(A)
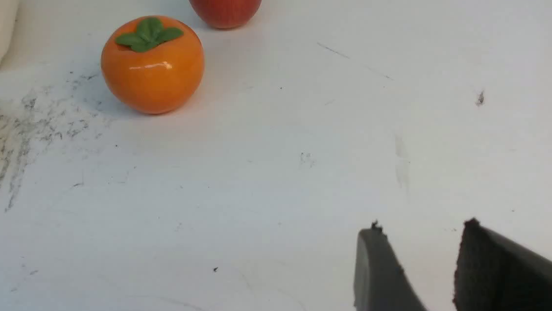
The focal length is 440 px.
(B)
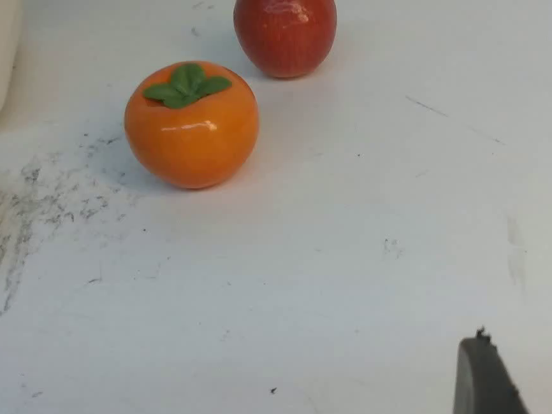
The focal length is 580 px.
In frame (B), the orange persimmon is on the left.
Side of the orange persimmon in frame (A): left.
